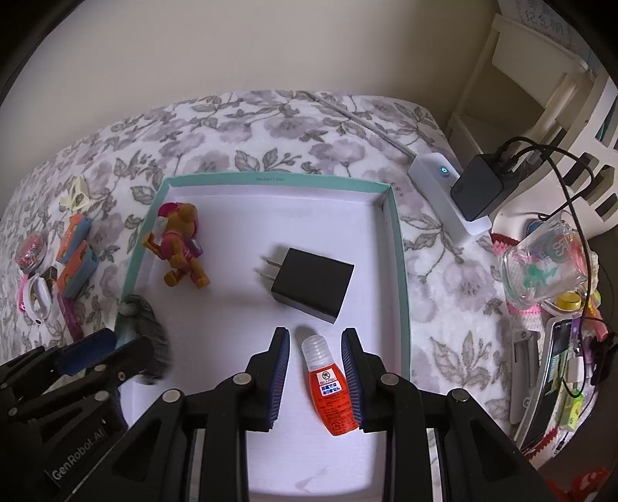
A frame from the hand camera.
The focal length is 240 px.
(1) Checking: how far is the spot at x=473, y=368 from my camera right now in metres? Number only.
Solution: 0.18
(2) How far into the scene is the spot at x=243, y=385, counting from the camera in metres? Number only.
Solution: 0.07
(3) Along the viewing direction, how far away is the spot at x=373, y=264 in metres? Number only.
Solution: 0.21
